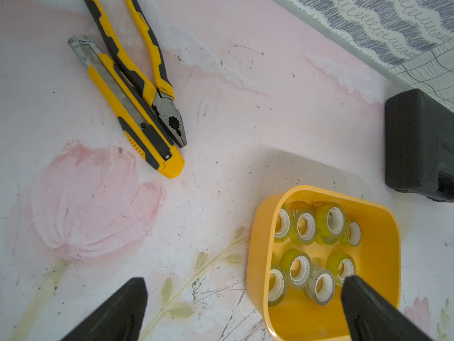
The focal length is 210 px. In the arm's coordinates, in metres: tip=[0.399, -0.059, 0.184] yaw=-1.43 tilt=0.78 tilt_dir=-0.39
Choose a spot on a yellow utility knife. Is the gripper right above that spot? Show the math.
Yellow utility knife: pixel (152, 143)
Going straight down, the gripper lands at: (180, 242)
Gap right in the picture: about -0.038 m
Gap up in the picture: about 0.099 m
Picture right, in the arm's axes = (cos(yaw), sin(yaw)) = (cos(-1.43), sin(-1.43)) = (0.140, -0.990)
Picture up, in the arm's axes = (-sin(yaw), cos(yaw)) = (0.990, 0.140)
Move = gap right * picture right + gap up * picture up = -0.038 * (0.140, -0.990) + 0.099 * (0.990, 0.140) = (0.093, 0.051) m
Target = tip + move = (0.399, -0.059) + (0.093, 0.051) = (0.492, -0.008) m
Length of the move = sqrt(0.093^2 + 0.051^2) = 0.106 m
Lined up (within 0.02 m)? 0.106 >= 0.02, so no
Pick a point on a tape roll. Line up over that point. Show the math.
Tape roll: pixel (295, 262)
Going straight down, the gripper lands at: (180, 242)
Gap right in the picture: about 0.165 m
Gap up in the picture: about -0.038 m
Picture right, in the arm's axes = (cos(yaw), sin(yaw)) = (cos(-1.43), sin(-1.43)) = (0.140, -0.990)
Picture up, in the arm's axes = (-sin(yaw), cos(yaw)) = (0.990, 0.140)
Move = gap right * picture right + gap up * picture up = 0.165 * (0.140, -0.990) + (-0.038) * (0.990, 0.140) = (-0.015, -0.169) m
Target = tip + move = (0.399, -0.059) + (-0.015, -0.169) = (0.384, -0.228) m
Length of the move = sqrt((-0.015)^2 + (-0.169)^2) = 0.170 m
Lined up before the move (within 0.02 m)? 0.170 >= 0.02, so no
